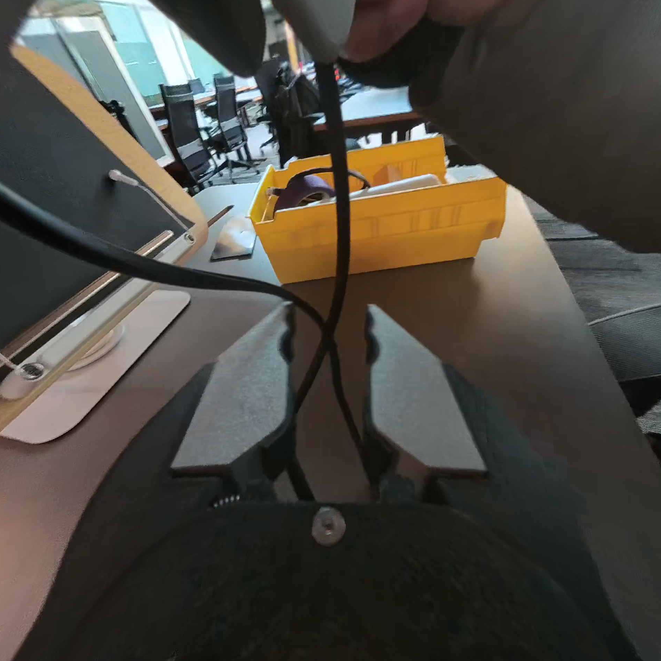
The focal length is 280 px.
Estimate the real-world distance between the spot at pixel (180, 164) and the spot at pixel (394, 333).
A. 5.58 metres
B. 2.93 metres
B.
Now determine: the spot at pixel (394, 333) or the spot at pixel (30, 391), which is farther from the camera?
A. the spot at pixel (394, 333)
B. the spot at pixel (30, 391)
B.
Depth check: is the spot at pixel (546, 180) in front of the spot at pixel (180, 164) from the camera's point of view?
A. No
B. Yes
B.
